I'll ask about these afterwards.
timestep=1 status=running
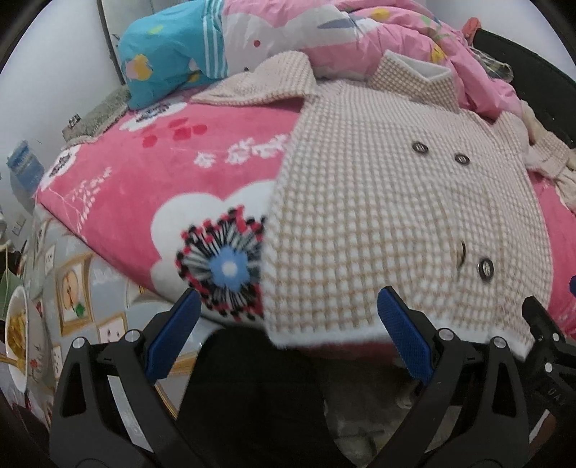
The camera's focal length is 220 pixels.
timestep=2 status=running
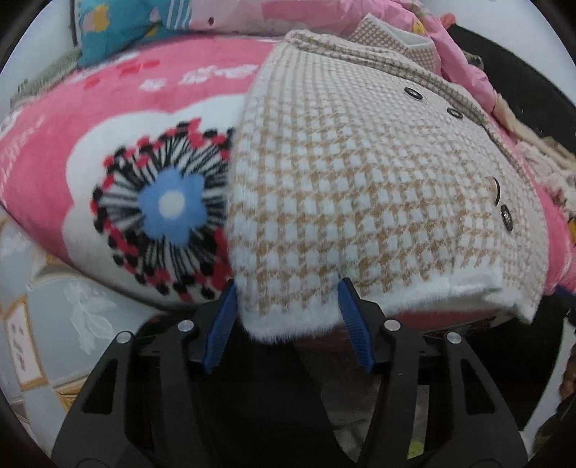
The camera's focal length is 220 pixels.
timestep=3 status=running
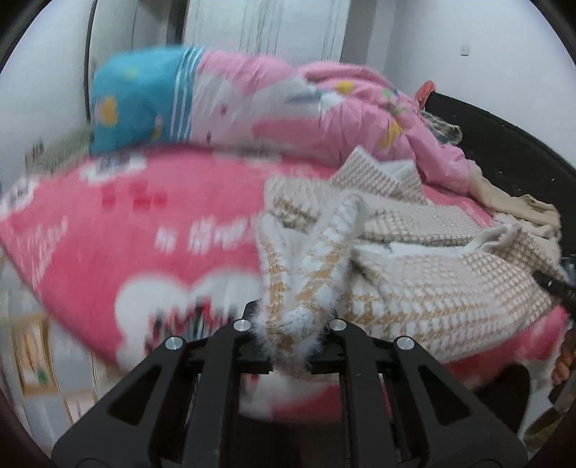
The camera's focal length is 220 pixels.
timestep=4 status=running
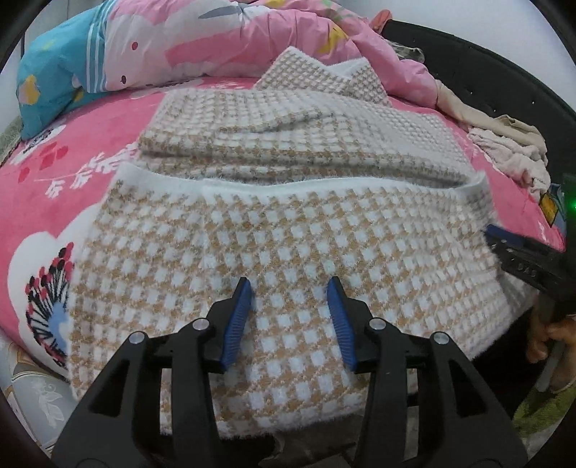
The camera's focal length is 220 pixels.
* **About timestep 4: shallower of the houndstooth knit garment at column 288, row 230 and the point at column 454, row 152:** The houndstooth knit garment at column 288, row 230.
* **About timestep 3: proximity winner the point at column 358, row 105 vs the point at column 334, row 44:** The point at column 358, row 105.
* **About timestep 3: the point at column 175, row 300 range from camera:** 21.2 centimetres.
